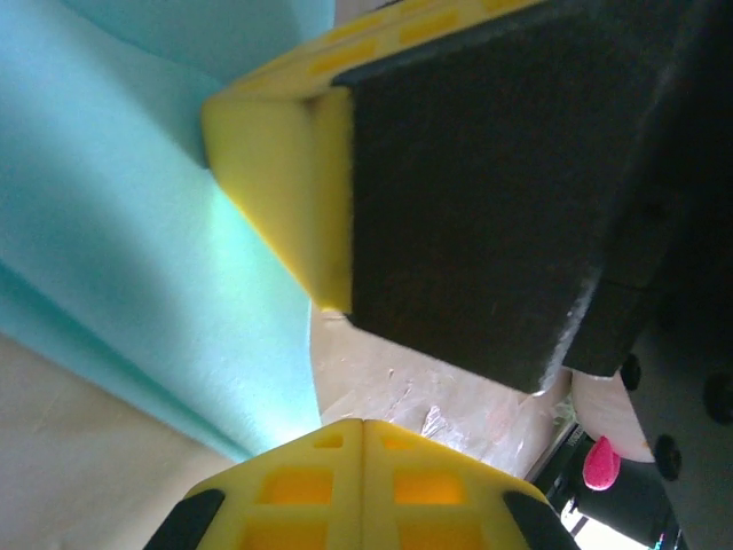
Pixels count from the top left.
Seen from the camera, the surface at x=84, y=251 lies at a depth of 7.0 cm.
The surface at x=359, y=85 lies at roughly 4.7 cm from the camera.
The depth at the surface at x=37, y=71 is 6.1 cm.
